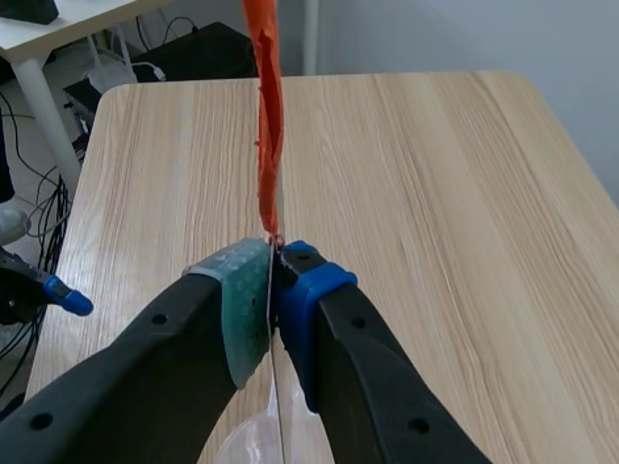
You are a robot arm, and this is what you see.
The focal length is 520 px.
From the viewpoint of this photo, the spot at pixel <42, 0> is 0.771 m away.
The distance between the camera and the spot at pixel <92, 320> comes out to 0.470 m.
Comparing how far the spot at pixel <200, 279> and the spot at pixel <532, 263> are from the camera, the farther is the spot at pixel <532, 263>.
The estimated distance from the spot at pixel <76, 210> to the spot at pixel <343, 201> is 0.290 m.
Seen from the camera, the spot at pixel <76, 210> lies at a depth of 0.561 m.
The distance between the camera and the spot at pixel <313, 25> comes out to 1.282 m.
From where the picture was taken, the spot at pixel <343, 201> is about 0.572 m away.
